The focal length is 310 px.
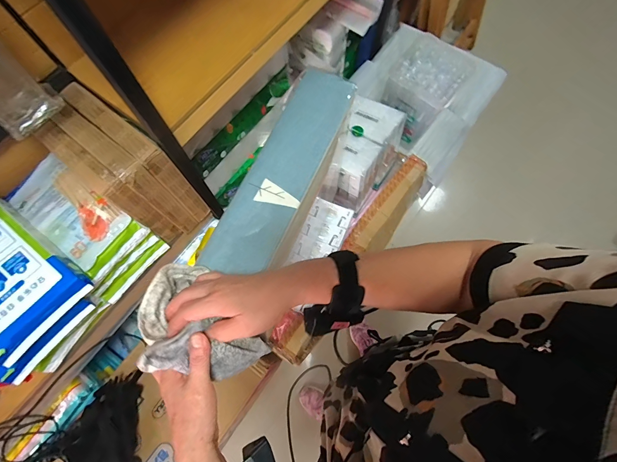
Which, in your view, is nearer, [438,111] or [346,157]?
[346,157]

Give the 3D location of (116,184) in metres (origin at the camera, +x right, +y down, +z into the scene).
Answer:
(-0.364, -0.088, 0.573)

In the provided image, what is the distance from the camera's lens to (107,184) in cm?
56.7

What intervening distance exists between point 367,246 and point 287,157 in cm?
49.9

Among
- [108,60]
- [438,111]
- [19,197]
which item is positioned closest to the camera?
[108,60]

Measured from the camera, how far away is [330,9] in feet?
3.647

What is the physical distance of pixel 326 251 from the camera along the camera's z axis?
786 millimetres

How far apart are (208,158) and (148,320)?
68.3 centimetres

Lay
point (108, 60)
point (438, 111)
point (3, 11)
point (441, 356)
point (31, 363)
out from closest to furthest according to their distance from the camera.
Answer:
point (441, 356) → point (108, 60) → point (3, 11) → point (31, 363) → point (438, 111)

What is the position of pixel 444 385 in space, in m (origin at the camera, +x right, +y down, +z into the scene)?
(0.101, 0.116, 0.232)

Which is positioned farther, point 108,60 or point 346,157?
point 346,157

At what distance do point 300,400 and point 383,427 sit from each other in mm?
1101

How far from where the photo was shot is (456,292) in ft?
1.089

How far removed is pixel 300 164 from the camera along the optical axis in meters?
0.458

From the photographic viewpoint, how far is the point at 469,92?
1.195 m

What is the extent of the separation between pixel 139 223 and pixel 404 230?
7.337 ft

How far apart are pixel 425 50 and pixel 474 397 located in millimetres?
988

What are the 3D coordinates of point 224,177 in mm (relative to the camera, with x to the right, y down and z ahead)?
(-293, -187, 1075)

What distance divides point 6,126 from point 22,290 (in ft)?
1.002

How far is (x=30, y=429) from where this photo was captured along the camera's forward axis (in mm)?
712

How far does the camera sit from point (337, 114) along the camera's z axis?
48.6 centimetres

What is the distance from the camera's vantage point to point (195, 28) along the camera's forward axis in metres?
0.763

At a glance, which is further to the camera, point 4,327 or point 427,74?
point 427,74
